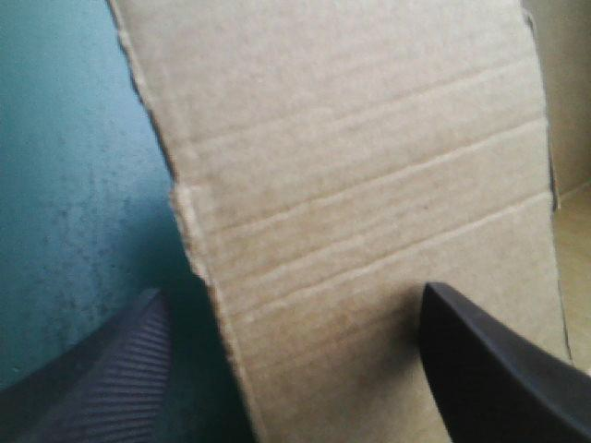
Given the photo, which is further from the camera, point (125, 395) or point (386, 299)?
point (386, 299)

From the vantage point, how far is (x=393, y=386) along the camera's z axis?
0.126 meters

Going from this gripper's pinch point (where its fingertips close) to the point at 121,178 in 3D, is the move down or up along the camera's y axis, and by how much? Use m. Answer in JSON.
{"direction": "up", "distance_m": 0.046}

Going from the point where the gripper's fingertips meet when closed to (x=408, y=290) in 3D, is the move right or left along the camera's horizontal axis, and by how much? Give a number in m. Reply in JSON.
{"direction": "right", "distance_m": 0.030}

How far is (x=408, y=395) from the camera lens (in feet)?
0.420

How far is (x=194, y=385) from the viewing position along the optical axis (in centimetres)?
29.2

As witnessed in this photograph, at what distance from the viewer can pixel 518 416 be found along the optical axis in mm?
73

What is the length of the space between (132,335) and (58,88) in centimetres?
28.7

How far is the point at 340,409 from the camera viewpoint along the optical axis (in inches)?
4.77

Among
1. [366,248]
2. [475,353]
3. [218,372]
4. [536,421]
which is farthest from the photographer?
[218,372]

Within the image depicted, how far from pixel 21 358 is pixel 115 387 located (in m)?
0.224

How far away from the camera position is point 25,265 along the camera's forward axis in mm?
282

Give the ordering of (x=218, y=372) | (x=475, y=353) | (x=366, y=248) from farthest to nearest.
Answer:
(x=218, y=372), (x=366, y=248), (x=475, y=353)

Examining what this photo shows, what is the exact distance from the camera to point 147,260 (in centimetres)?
30.8

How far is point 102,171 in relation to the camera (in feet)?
1.040

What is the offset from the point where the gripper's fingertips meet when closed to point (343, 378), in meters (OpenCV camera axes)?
(0.012, 0.016, 0.000)

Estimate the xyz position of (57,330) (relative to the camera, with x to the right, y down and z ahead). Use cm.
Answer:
(-14.0, 7.9, 27.7)

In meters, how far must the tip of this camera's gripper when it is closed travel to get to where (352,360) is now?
0.018

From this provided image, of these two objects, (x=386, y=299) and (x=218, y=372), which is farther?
(x=218, y=372)

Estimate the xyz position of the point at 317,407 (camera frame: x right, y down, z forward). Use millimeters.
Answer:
(7, 54, 119)

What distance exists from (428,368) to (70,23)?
350 mm

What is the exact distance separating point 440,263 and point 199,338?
0.217 m

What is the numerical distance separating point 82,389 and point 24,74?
1.024 ft

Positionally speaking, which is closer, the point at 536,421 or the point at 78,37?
the point at 536,421

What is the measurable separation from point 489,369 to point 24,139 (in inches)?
12.43

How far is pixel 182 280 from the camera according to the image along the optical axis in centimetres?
31.1

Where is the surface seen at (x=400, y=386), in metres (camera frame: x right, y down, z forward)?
(0.030, 0.052, 0.127)
